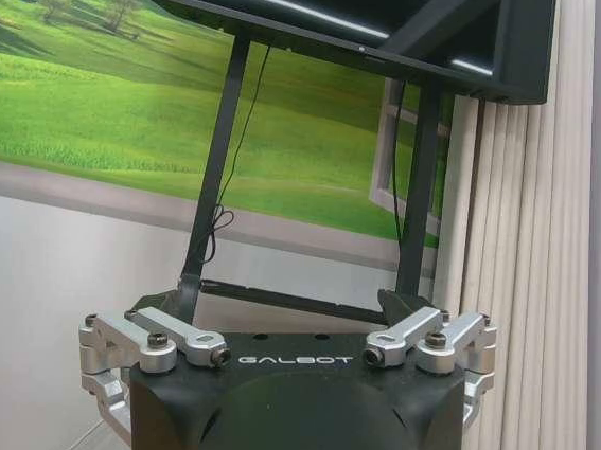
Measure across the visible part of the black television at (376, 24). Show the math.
Real size ≈ 86.1 cm
Edge pixels: (200, 24), (552, 24)
Apparent size = 552 − 200 = 352 px
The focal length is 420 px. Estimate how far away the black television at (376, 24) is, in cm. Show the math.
Distance = focal length × real size ÷ apparent size = 420 × 86.1 ÷ 352 = 102.7 cm
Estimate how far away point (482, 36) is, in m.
0.99
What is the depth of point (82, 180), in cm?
106.2
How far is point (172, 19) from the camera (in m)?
1.15
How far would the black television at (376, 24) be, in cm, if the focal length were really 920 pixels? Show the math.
Distance = focal length × real size ÷ apparent size = 920 × 86.1 ÷ 352 = 225.0 cm
